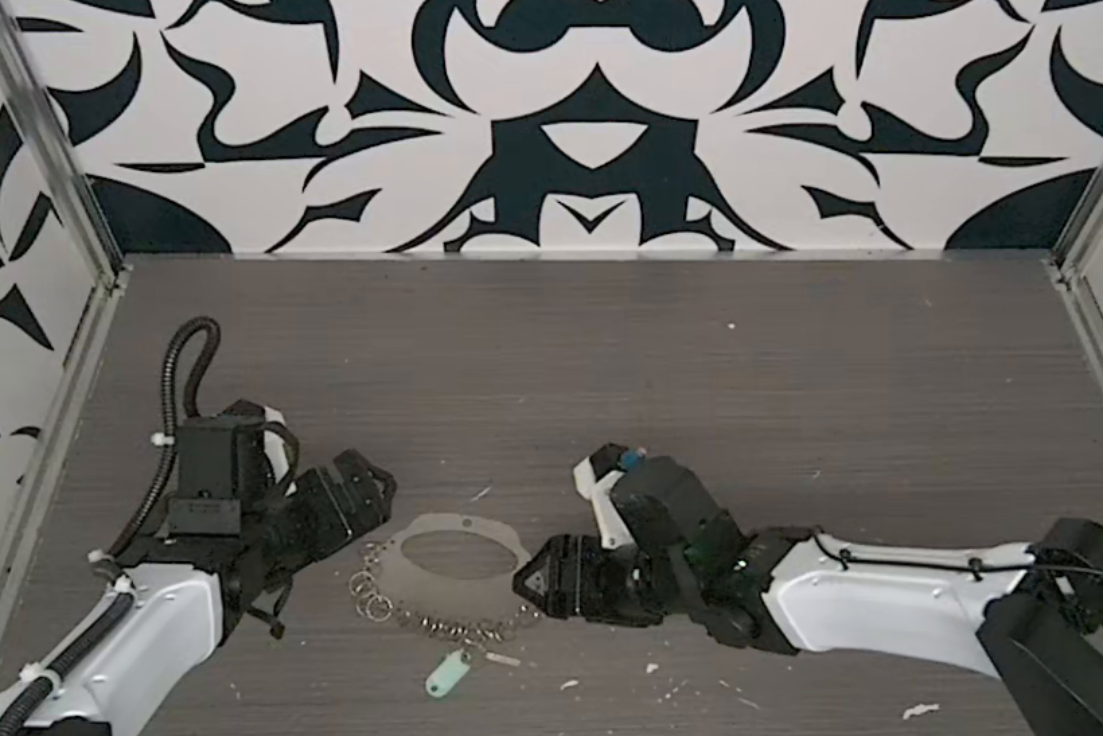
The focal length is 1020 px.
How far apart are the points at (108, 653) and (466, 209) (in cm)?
78.4
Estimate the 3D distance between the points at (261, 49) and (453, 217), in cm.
29.6
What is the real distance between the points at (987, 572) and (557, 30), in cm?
71.4
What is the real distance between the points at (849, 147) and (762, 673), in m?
0.603
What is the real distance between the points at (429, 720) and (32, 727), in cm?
46.6
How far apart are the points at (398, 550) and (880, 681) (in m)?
0.456
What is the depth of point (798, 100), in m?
1.116
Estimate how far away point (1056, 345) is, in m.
1.198
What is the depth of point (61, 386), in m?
1.178
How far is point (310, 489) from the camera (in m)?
0.815
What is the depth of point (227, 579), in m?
0.660
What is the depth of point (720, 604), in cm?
69.6
